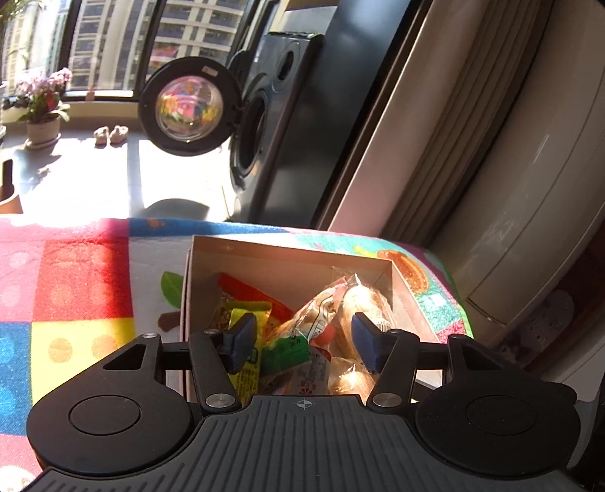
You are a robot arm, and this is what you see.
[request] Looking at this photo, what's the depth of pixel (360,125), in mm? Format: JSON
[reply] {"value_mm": 518}
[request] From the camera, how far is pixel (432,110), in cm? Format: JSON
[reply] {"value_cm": 41}
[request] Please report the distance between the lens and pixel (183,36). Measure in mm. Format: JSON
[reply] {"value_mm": 1461}
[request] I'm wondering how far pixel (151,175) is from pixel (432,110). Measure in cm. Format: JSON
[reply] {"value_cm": 139}
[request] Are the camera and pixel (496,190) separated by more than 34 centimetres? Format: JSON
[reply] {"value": true}
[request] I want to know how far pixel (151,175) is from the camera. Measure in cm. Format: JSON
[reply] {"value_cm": 133}
